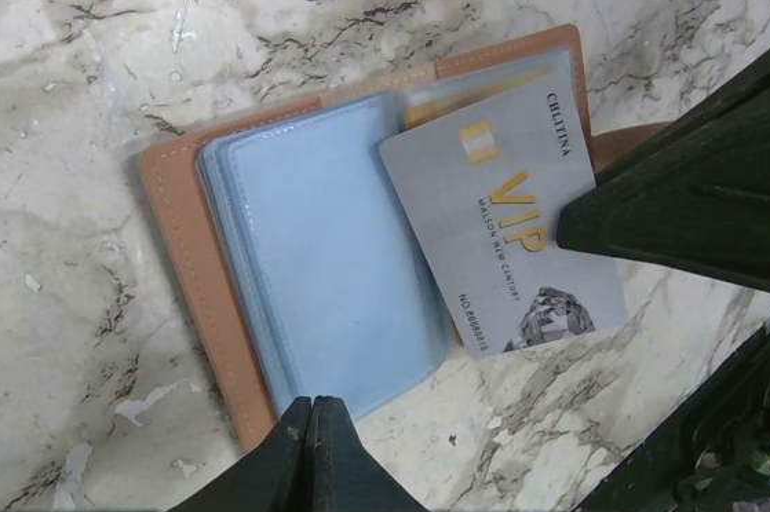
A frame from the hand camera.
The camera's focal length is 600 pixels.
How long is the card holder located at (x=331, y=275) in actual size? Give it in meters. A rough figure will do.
about 0.09 meters
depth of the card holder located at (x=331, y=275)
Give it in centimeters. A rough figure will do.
about 18 centimeters
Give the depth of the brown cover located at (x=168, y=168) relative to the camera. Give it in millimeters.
about 152 millimeters
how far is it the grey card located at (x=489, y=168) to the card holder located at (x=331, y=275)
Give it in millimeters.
about 56 millimeters
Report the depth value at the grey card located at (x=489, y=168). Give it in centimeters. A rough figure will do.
about 17 centimeters
